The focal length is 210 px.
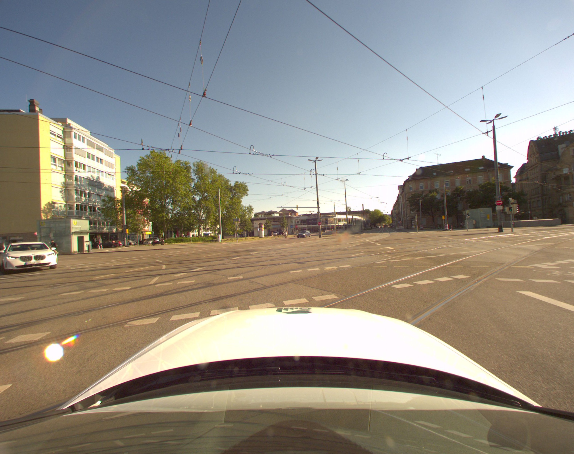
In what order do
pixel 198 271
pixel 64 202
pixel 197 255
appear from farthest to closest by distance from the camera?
1. pixel 64 202
2. pixel 197 255
3. pixel 198 271

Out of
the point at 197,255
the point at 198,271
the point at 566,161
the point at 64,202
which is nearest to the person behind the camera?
the point at 198,271

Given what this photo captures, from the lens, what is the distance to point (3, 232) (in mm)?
34567

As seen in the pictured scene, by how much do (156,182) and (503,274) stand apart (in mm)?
52204

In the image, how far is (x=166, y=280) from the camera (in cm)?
766

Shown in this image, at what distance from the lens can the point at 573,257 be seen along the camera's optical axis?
26.8ft

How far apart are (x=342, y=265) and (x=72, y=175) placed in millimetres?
54345

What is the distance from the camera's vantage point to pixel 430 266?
7617 mm

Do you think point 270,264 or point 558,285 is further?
point 270,264

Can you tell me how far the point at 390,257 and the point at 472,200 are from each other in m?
59.9

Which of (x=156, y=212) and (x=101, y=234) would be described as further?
(x=101, y=234)

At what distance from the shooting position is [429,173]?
218 ft

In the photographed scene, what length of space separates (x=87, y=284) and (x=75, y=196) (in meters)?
47.5

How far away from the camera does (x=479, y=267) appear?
695cm

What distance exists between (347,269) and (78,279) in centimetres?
1099

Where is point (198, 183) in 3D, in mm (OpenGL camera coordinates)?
(-21448, 9618, -49691)

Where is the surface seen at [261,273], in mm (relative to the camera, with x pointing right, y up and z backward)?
(-1102, -1747, -8006)

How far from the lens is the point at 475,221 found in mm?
44929

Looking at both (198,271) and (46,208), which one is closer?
(198,271)

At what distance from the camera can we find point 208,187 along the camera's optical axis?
162 ft

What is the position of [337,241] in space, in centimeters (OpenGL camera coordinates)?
(526, -183, -2447)

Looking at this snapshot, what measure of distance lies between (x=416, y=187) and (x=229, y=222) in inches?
2254

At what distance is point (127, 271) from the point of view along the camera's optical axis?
33.7 ft
